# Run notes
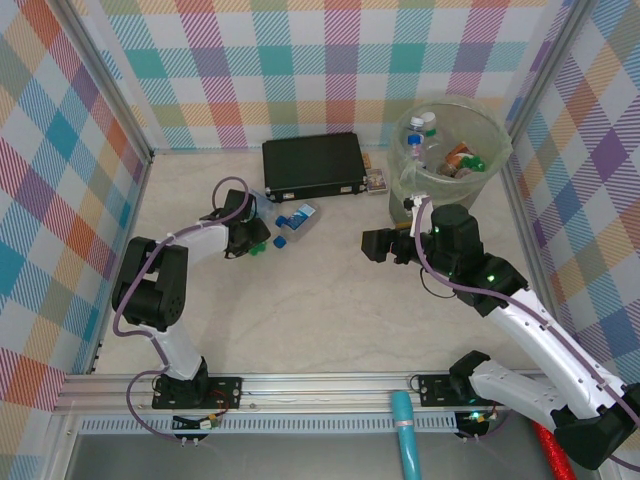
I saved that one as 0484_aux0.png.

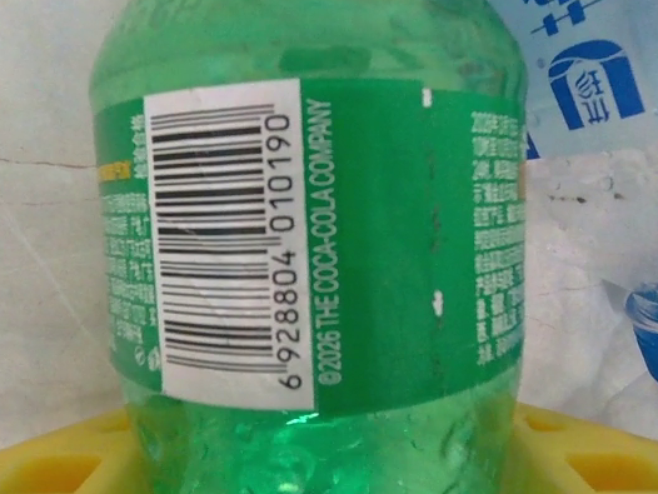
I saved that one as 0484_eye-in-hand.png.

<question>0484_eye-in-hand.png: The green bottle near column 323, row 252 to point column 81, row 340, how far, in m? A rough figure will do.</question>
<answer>0.07 meters</answer>
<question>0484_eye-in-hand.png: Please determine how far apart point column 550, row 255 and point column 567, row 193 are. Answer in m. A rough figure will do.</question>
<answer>0.04 meters</answer>
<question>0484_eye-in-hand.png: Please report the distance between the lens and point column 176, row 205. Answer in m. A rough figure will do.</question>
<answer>0.06 meters</answer>
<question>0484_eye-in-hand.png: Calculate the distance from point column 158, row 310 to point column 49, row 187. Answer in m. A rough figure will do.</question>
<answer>0.05 meters</answer>
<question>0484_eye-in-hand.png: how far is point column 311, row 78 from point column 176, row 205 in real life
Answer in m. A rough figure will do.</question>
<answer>0.02 meters</answer>
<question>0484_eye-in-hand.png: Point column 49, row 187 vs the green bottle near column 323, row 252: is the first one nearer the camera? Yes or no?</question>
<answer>no</answer>
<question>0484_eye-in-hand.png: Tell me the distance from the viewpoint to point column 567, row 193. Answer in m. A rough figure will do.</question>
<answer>0.09 meters</answer>
